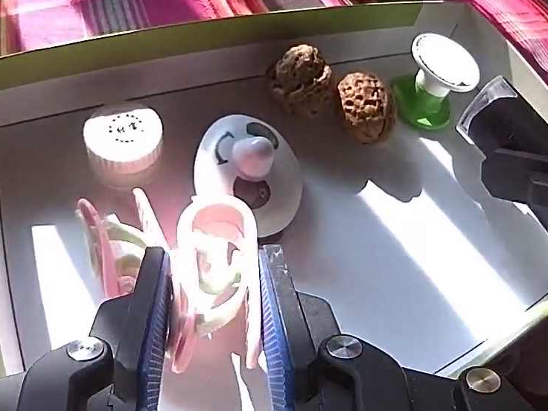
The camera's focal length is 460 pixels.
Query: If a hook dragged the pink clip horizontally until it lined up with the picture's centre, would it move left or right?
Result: right
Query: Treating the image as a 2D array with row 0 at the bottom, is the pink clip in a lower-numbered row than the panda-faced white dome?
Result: yes
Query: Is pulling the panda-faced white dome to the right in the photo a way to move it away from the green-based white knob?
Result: no
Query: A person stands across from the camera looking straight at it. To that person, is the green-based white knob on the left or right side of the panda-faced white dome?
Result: left
